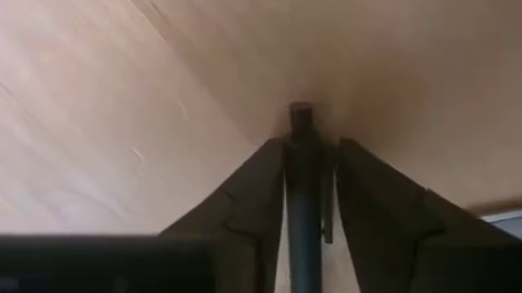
the dark pen at pixel (303, 189) distance to camera = 0.094 meters
